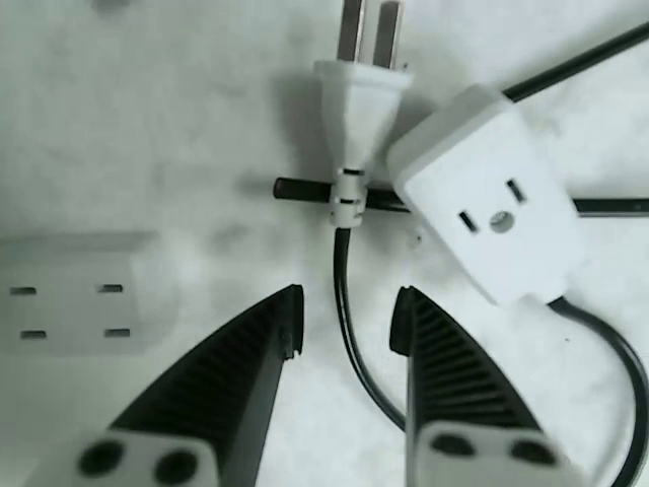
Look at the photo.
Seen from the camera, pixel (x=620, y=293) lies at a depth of 0.137 meters.
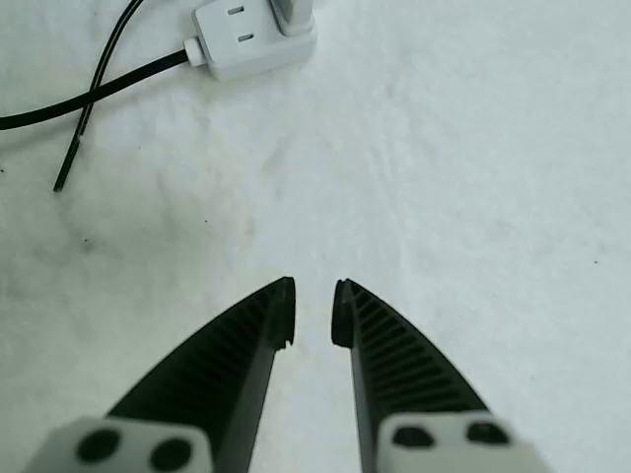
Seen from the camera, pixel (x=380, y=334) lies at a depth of 0.110 meters.
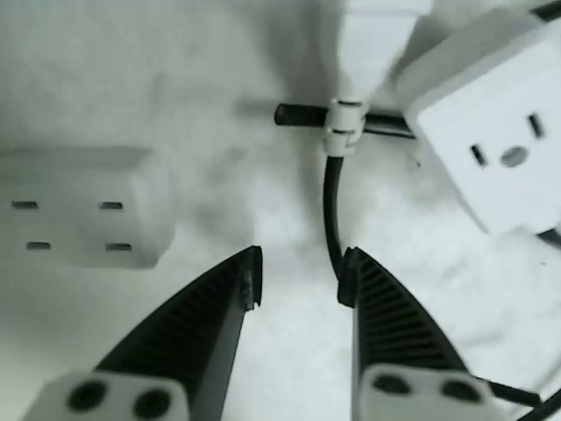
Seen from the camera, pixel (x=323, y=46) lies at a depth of 0.100 meters.
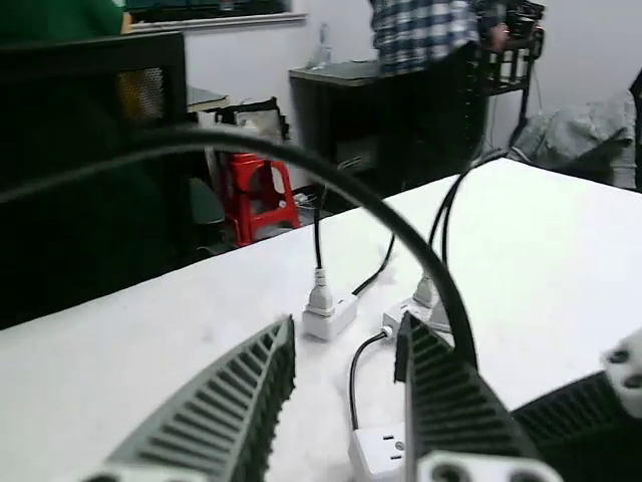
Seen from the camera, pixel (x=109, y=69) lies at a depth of 0.477 meters.
